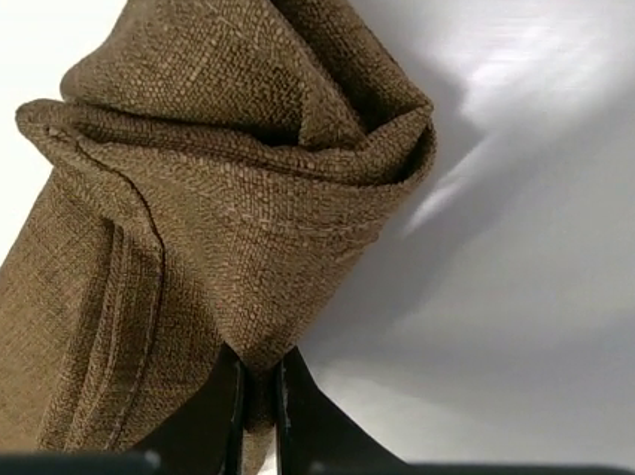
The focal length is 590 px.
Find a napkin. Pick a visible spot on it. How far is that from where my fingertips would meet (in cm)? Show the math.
Where the fingertips would meet: at (261, 348), depth ≈ 14.9 cm
Napkin: at (210, 189), depth ≈ 11.0 cm
Forward = object depth - fingertip depth = 11.0 - 14.9 = -3.9 cm
Right of the fingertips ≈ -0.9 cm
Down from the fingertips ≈ -3.4 cm
Straight-line distance = √(forward² + right² + down²) = √((-3.9)² + (-0.9)² + (-3.4)²) = 5.3 cm
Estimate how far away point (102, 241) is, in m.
0.150
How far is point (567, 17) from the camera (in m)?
0.096
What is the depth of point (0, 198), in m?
0.195
